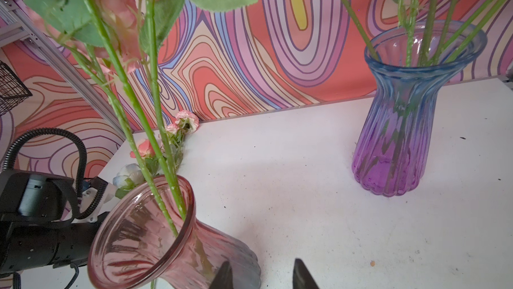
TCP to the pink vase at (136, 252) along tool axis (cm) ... 7
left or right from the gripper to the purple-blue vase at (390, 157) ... right
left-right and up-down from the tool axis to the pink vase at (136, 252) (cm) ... left by 11, down by 7
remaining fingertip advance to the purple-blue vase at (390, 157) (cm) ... 19
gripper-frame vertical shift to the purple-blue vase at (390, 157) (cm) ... down by 3
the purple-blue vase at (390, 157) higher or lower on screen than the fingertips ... higher
